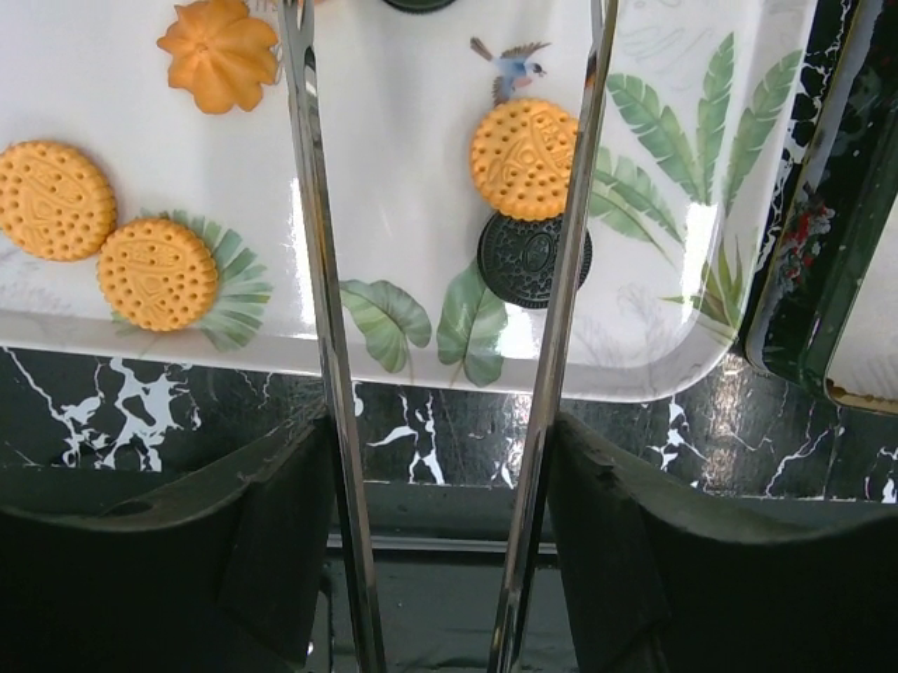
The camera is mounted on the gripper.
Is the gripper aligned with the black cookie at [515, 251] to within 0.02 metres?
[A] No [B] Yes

A

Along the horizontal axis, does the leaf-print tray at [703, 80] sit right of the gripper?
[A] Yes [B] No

A

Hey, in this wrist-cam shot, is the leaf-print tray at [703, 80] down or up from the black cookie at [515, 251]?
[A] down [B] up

B

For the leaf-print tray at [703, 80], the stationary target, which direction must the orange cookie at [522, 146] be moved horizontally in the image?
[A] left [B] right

B

